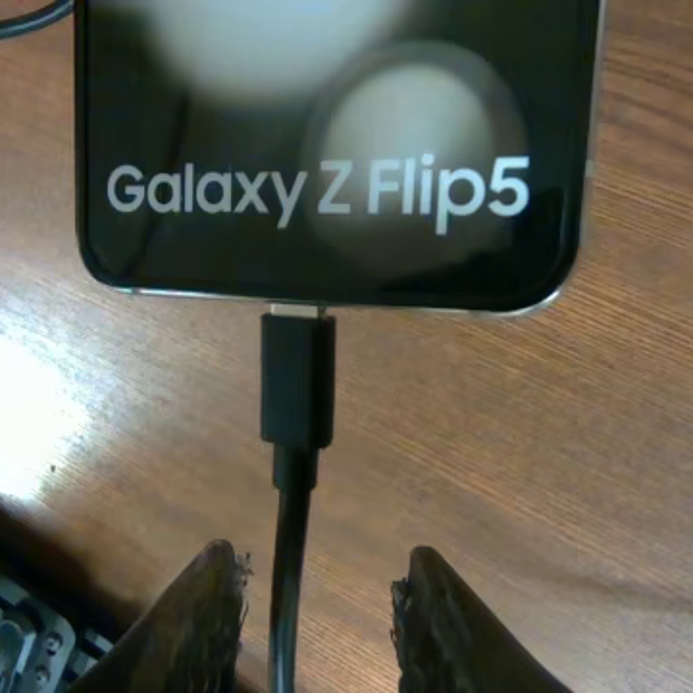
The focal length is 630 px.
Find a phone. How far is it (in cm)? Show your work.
Location: (337, 143)
Edges: (77, 156), (590, 156)
Size in pixels = 590 - 77 = 513 px
True size ≈ 7.0 cm
Depth = focal length * true size / size in pixels = 630 * 7.0 / 513 = 8.6 cm
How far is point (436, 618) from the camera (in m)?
0.073
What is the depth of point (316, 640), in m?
0.307
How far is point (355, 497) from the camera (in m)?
0.304
